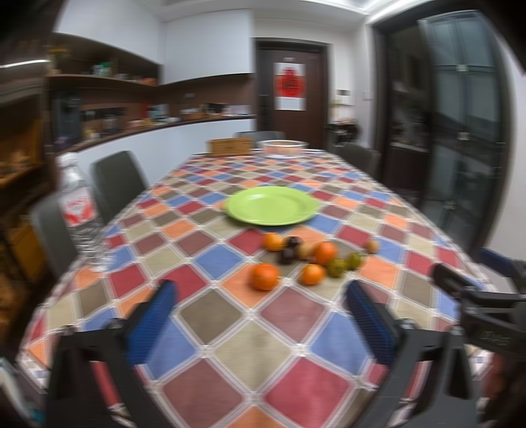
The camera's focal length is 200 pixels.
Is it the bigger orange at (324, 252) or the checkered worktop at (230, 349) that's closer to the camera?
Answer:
the checkered worktop
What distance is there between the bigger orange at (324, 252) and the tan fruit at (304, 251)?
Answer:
approx. 3.4 centimetres
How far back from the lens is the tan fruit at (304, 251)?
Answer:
approx. 31.5 centimetres
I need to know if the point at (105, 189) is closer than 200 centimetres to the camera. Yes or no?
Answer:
yes
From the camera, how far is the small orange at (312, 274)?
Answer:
approx. 26.7 centimetres
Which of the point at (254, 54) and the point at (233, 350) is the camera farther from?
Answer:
the point at (254, 54)
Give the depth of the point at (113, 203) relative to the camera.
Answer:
approx. 88.4 centimetres
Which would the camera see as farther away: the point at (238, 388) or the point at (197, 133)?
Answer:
the point at (197, 133)
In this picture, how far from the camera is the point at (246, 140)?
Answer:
approx. 109.6 centimetres
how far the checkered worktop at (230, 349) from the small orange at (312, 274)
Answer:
approx. 14.6 centimetres
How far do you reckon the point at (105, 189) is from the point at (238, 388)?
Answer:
approx. 112.2 centimetres
